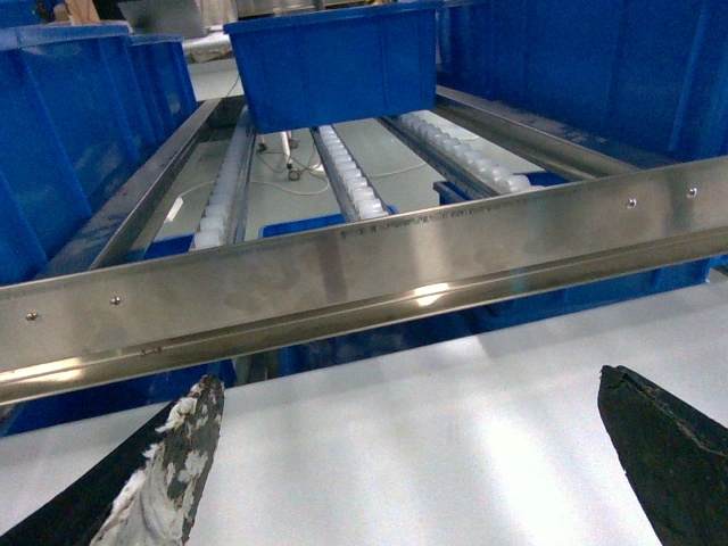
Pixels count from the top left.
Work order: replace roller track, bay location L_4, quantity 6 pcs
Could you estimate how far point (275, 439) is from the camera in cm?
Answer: Around 39.2 centimetres.
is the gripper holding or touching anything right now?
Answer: no, nothing between the fingers
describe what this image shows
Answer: Two dark gripper fingers over an empty white surface, facing a metal flow rack with white rollers and blue plastic bins.
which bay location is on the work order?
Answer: The bay location is L_4.
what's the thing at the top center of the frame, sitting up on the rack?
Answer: a blue plastic bin
